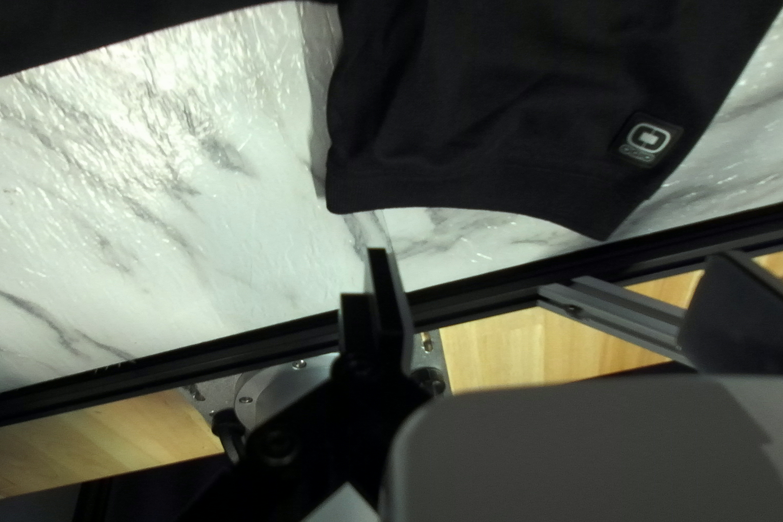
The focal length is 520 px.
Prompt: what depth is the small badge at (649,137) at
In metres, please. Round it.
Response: It's about 0.23 meters away.

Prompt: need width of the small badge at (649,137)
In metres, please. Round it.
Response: About 0.02 meters across.

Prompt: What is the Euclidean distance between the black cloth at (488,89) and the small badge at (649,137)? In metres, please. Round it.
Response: 0.08 meters or so.

